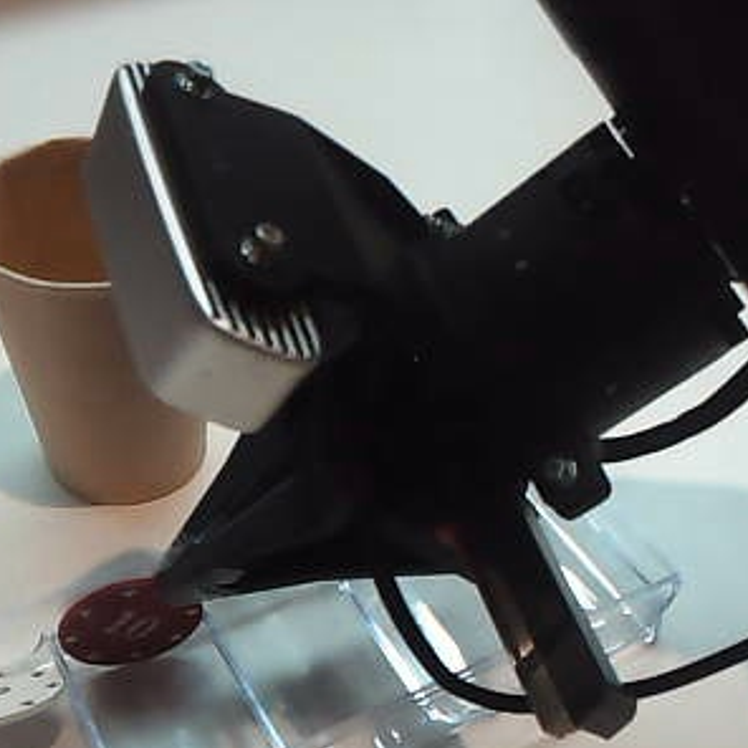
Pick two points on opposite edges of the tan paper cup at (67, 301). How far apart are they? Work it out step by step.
Actual span ≈ 10.9 cm
Edge pixels: (10, 156), (147, 502)
Span in the image = √((147 − 10)² + (502 − 156)²) = 372 px
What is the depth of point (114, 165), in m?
0.192
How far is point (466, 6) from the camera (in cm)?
63.3
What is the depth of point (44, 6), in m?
0.607
